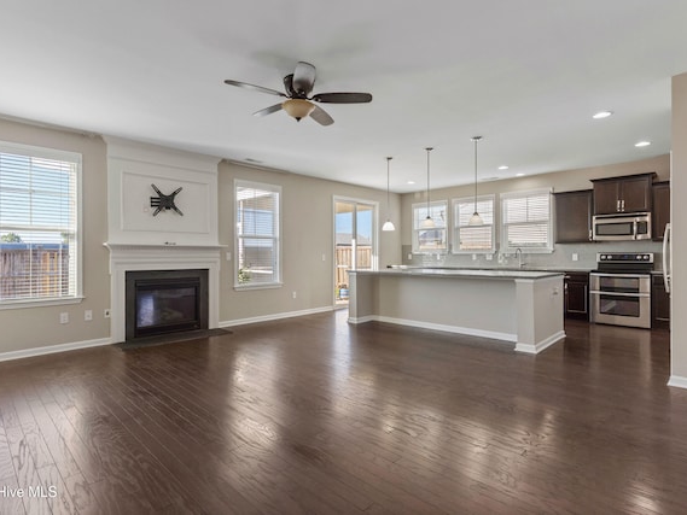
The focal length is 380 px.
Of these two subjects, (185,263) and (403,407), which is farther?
(185,263)

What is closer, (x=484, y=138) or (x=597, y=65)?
(x=597, y=65)

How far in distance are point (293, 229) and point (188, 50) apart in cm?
452

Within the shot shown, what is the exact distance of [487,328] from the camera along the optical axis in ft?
17.6

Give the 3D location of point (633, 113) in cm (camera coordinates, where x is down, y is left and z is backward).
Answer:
(-163, -328, -436)

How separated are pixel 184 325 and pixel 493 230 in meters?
6.43

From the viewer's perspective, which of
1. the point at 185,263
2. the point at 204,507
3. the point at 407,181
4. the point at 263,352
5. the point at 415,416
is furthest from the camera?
the point at 407,181

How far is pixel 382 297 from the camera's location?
21.7ft

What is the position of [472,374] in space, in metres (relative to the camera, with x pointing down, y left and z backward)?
(1.17, -1.28, -3.78)

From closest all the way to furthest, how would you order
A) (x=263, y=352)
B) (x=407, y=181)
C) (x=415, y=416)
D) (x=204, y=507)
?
(x=204, y=507) → (x=415, y=416) → (x=263, y=352) → (x=407, y=181)

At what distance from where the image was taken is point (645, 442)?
2.44 meters

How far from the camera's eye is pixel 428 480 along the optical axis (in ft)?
6.61

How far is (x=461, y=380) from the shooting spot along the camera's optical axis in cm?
361

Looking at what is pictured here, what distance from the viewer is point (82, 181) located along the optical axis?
4.78m

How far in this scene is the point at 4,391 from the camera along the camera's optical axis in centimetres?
328

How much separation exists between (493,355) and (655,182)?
430cm

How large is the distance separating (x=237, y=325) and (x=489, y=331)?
3984mm

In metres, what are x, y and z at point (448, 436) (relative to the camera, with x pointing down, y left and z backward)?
(1.18, -0.69, -2.50)

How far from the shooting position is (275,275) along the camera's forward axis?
701cm

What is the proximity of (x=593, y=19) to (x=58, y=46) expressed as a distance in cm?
382

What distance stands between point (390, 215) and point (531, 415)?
707 centimetres

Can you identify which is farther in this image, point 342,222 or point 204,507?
point 342,222

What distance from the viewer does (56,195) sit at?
15.1 ft
